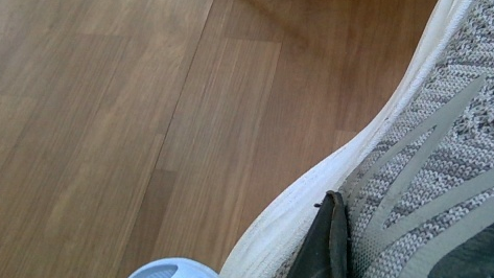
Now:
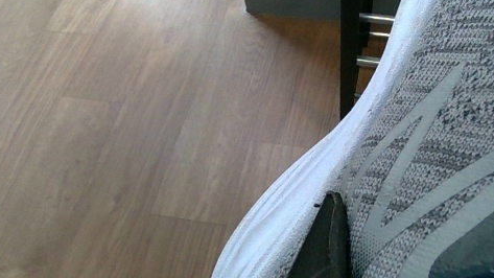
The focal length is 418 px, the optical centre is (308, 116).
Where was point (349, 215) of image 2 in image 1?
on the gripper
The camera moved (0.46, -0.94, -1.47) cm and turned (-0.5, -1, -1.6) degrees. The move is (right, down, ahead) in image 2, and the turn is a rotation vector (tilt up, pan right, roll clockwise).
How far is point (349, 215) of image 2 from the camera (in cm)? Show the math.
Match in image 1: it moves with the camera, so can't triangulate
Depth by eye ≈ 8.6 cm
